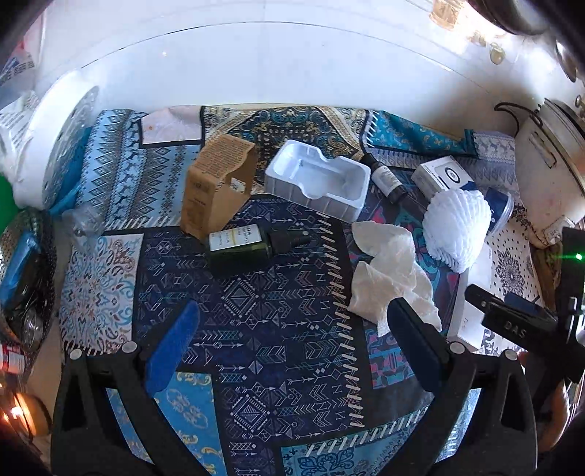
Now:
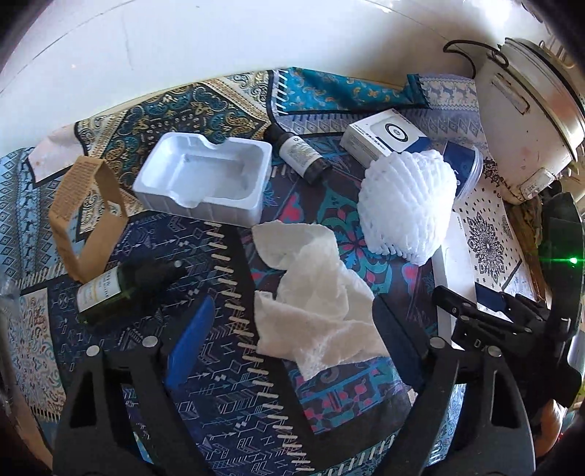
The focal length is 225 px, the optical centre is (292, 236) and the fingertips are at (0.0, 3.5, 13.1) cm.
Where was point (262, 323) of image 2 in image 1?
[358, 286]
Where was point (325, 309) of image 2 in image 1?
[403, 281]
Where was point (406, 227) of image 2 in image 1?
[455, 239]
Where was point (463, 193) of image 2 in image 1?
[496, 229]
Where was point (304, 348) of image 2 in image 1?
[384, 308]
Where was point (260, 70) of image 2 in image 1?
[360, 109]
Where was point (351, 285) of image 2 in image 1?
[419, 270]
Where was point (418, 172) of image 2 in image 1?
[466, 203]
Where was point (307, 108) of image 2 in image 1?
[388, 145]
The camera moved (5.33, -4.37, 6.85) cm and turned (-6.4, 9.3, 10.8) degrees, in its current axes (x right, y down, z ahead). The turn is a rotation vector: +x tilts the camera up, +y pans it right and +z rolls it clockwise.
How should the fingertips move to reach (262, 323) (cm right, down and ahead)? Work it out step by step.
Same point in image 1: (358, 286)
Lens distortion: small
Without the rotation = (358, 286) rotated by (6.4, -9.3, -10.8) degrees = (325, 250)
Shift in y = 250 - 323 = -73 px
Pixels from centre = 250 - 236 = 14 px
Depth = (focal length × move down - pixels from centre × move ahead) / shift = (225 × (-4.37) - 14 × 6.85) / (-73) = (-983.25 - 95.9) / (-73) = -1079.15 / (-73) = 14.8 cm
Right of the camera ≈ -2.1 cm
Down from the camera ≈ 6.1 cm
From the fingertips = (right, down, depth) - fingertips = (-2.1, 6.1, 14.8) - (0.0, 3.5, 13.1) = (-2.1, 2.6, 1.7) cm
Would the fingertips close on that exact spot? no
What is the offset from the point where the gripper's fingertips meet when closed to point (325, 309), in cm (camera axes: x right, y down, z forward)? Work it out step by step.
Same point in image 1: (403, 281)
Lens distortion: significant, but it mostly cancels in the depth
Without the rotation = (403, 281) rotated by (6.4, -9.3, -10.8) degrees = (363, 237)
Shift in y = 237 - 309 = -72 px
Pixels from centre = 237 - 236 = 1 px
Depth = (focal length × move down - pixels from centre × move ahead) / shift = (225 × (-4.37) - 1 × 6.85) / (-72) = (-983.25 - 6.85) / (-72) = -990.1 / (-72) = 13.8 cm
Right of the camera ≈ 2.1 cm
Down from the camera ≈ 4.7 cm
From the fingertips = (right, down, depth) - fingertips = (2.1, 4.7, 13.8) - (0.0, 3.5, 13.1) = (2.1, 1.2, 0.7) cm
Would the fingertips close on that exact spot? maybe
